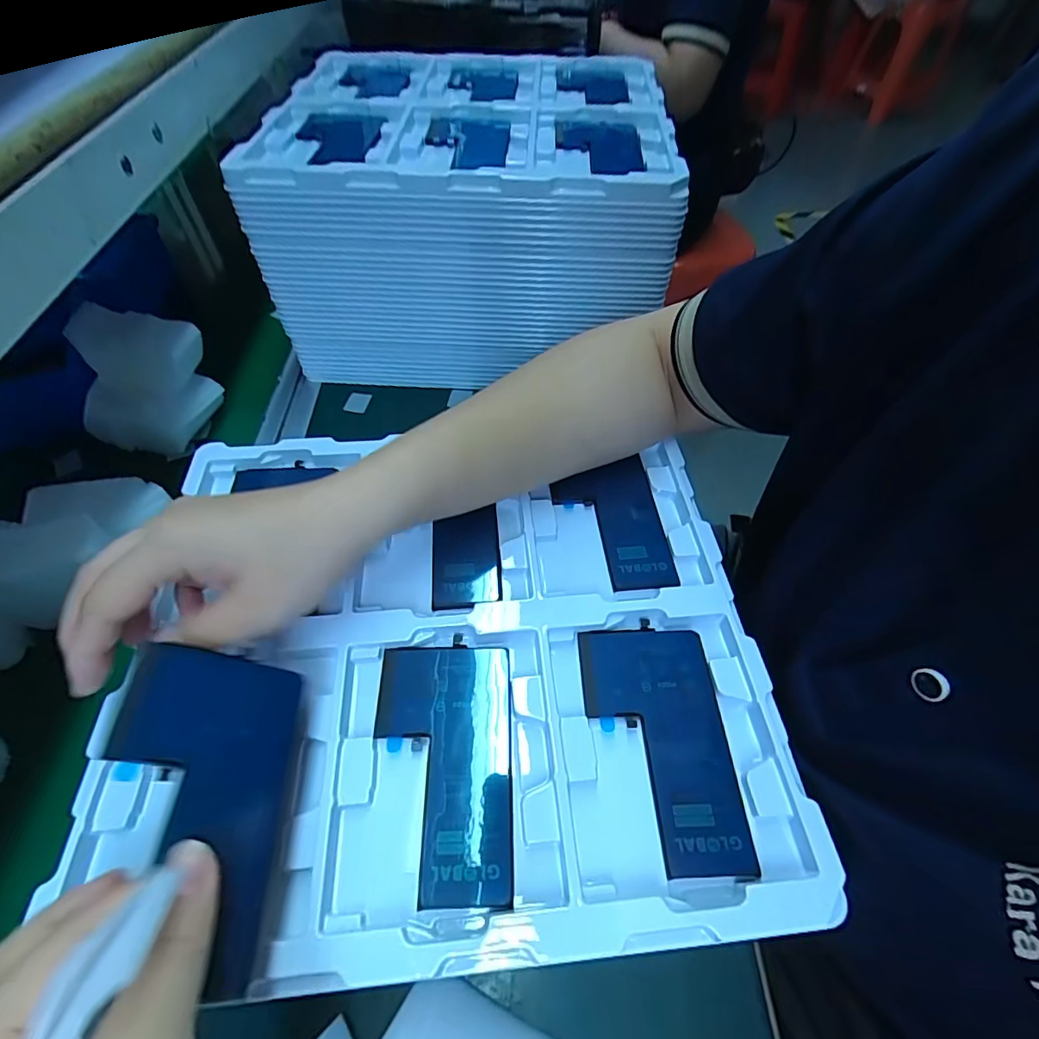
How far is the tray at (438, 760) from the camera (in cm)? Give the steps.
Edges: (25, 915), (759, 657)
Real size ≈ 41.4 cm
Size in pixels = √((759 − 25)² + (915 − 657)²) = 778 px
Focal length ≈ 510 px
Distance from the camera = focal length × real size / size in pixels = 510 × 41.4 / 778 = 27.1 cm
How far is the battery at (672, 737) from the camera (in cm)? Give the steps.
Edges: (633, 630), (695, 879)
Real size ≈ 12.2 cm
Size in pixels = √((695 − 633)² + (879 − 630)²) = 257 px
Distance from the camera = focal length × real size / size in pixels = 510 × 12.2 / 257 = 24.2 cm
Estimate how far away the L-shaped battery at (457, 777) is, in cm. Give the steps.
Edges: (440, 647), (446, 909)
Real size ≈ 12.2 cm
Size in pixels = √((446 − 440)² + (909 − 647)²) = 262 px
Distance from the camera = focal length × real size / size in pixels = 510 × 12.2 / 262 = 23.7 cm
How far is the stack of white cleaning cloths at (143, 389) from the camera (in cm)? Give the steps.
Edges: (86, 394), (223, 393)
Real size ≈ 11.2 cm
Size in pixels = √((223 − 86)² + (394 − 393)²) = 137 px
Distance from the camera = focal length × real size / size in pixels = 510 × 11.2 / 137 = 41.7 cm
